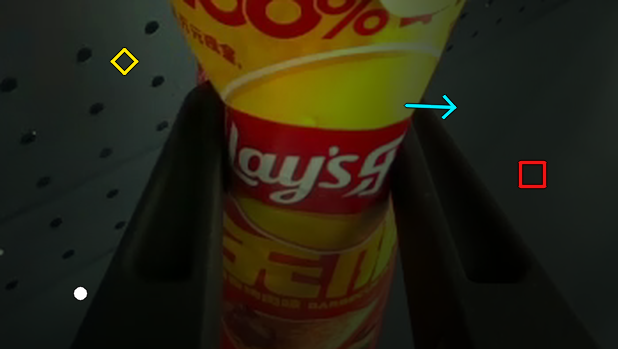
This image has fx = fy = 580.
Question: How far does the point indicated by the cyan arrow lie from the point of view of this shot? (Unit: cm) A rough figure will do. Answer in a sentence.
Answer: I'd say 33 cm.

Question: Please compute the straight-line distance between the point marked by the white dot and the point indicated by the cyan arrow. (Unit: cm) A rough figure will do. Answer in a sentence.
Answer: I'd say 22 cm.

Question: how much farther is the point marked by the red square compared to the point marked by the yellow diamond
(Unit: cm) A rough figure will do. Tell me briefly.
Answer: By about 8 cm.

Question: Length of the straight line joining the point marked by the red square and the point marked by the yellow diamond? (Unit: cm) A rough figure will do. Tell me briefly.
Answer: 21 cm or so.

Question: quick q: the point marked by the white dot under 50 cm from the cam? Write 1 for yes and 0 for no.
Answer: 1

